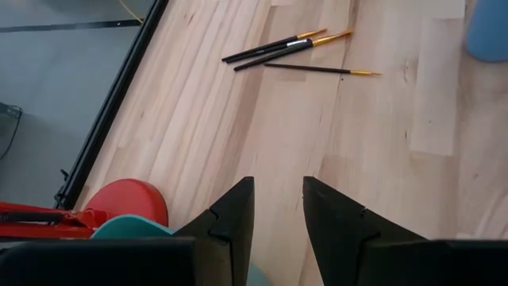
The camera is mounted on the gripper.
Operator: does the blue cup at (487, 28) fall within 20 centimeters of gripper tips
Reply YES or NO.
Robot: NO
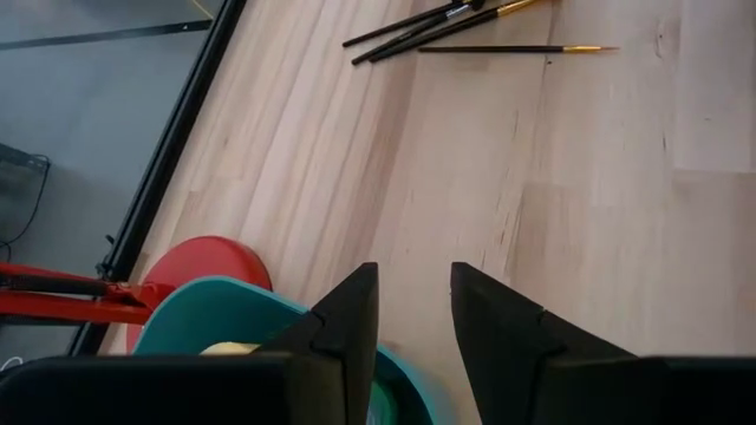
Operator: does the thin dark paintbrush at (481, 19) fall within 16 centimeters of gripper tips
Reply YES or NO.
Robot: NO
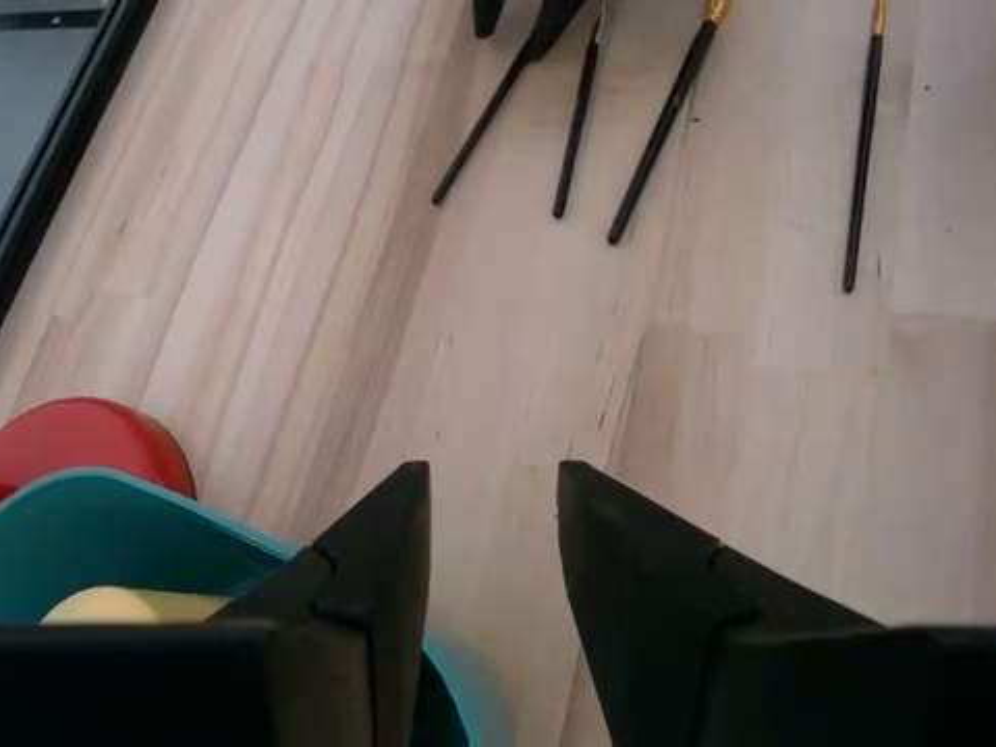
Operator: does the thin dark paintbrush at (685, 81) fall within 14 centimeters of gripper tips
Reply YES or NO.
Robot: NO
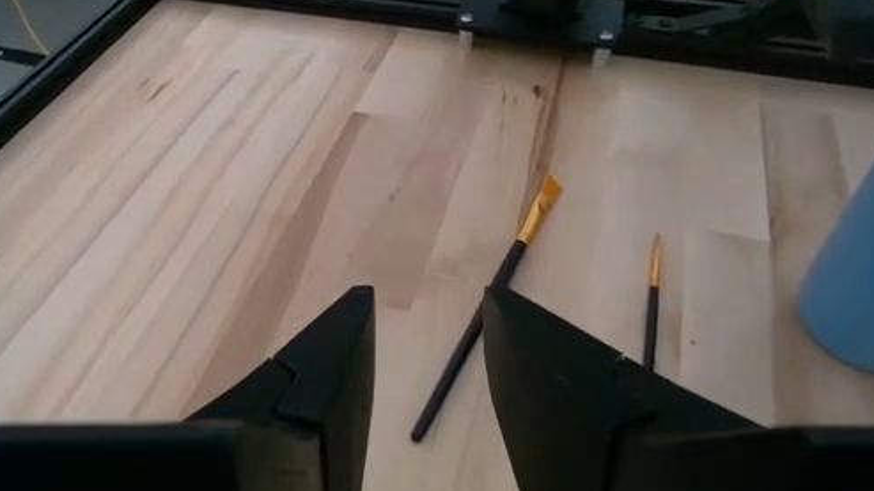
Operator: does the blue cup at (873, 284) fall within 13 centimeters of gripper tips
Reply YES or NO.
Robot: NO
